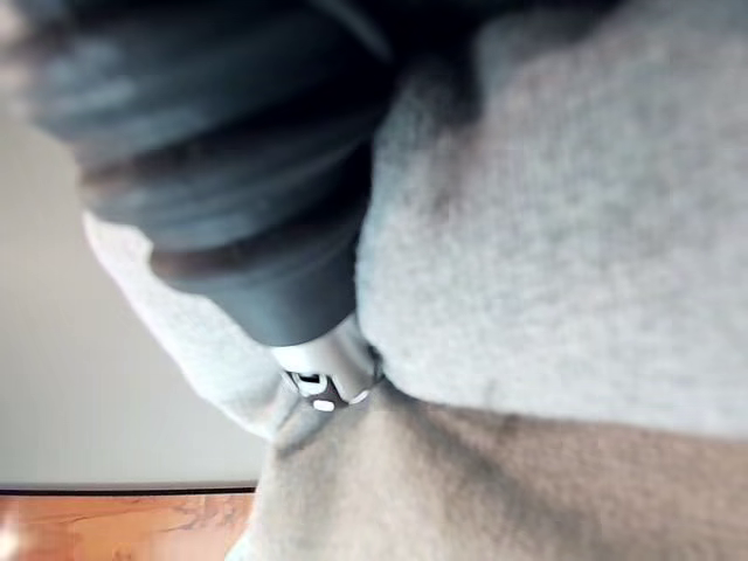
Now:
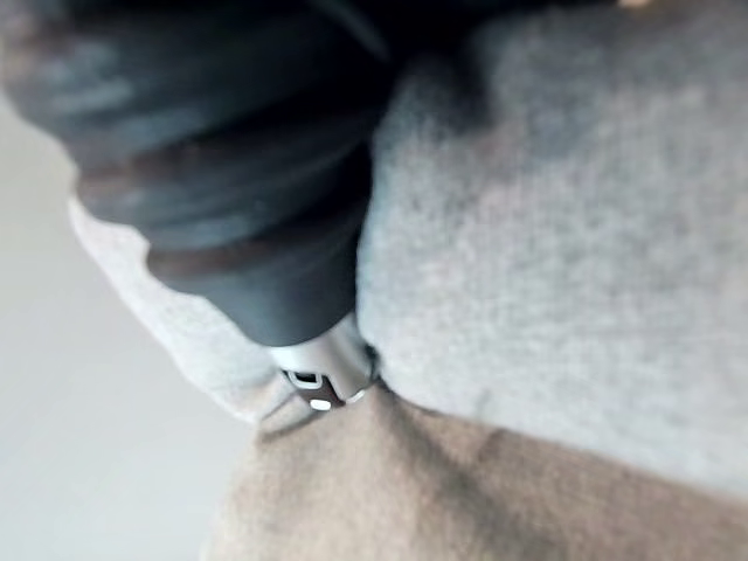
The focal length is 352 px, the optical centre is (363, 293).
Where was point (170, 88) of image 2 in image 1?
on the gripper
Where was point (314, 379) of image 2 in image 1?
on the gripper
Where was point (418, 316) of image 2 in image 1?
moved
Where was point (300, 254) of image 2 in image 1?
on the gripper
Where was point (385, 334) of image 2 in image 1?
moved
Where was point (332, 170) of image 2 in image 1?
on the gripper
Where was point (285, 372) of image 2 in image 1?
on the gripper
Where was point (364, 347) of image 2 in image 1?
moved
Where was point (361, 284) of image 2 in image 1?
moved
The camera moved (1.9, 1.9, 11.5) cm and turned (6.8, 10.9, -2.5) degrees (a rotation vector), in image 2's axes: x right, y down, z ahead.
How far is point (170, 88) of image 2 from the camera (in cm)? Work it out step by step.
Same point in image 1: it moves with the camera, so can't triangulate
Depth by eye ≈ 4.4 cm
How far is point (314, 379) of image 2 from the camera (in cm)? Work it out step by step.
Same point in image 1: it moves with the camera, so can't triangulate
Depth by eye ≈ 8.5 cm
